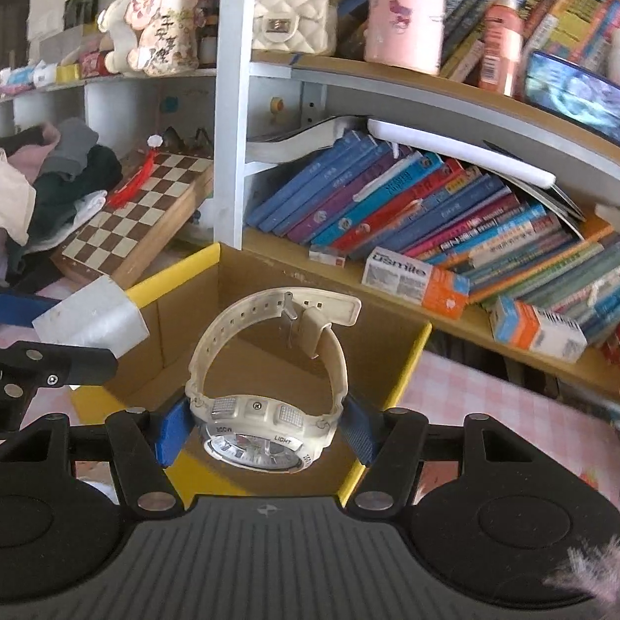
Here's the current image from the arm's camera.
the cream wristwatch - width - 60 mm
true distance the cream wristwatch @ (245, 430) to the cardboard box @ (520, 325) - 434 mm
